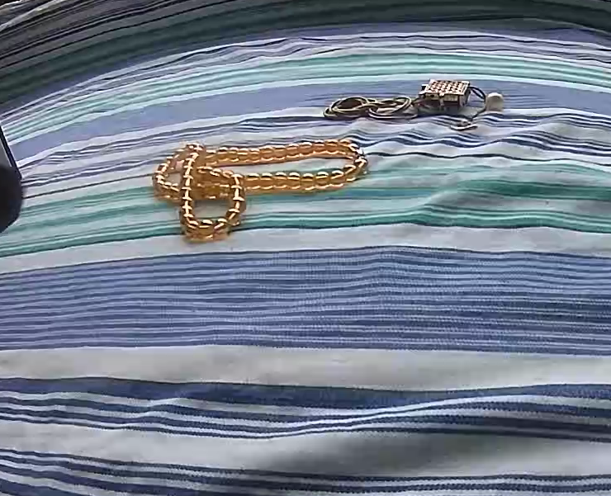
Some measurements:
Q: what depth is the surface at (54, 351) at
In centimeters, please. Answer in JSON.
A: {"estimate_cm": 17.7}
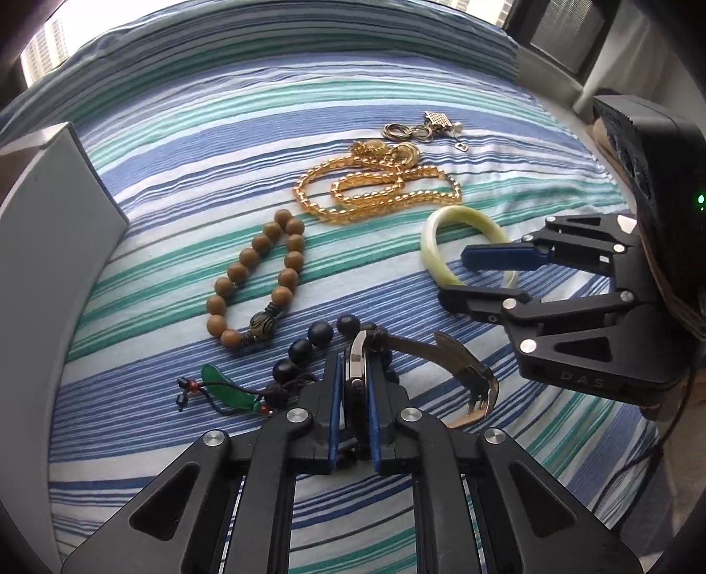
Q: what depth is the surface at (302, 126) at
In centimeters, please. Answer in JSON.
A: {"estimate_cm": 21.0}
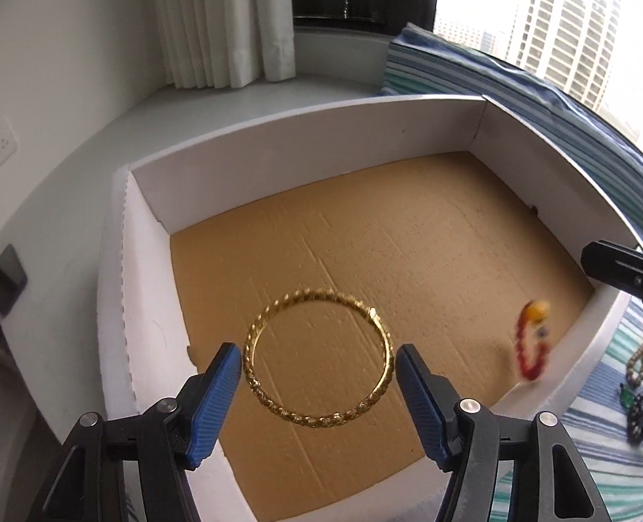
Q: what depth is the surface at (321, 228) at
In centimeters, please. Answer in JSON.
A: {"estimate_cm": 27.9}
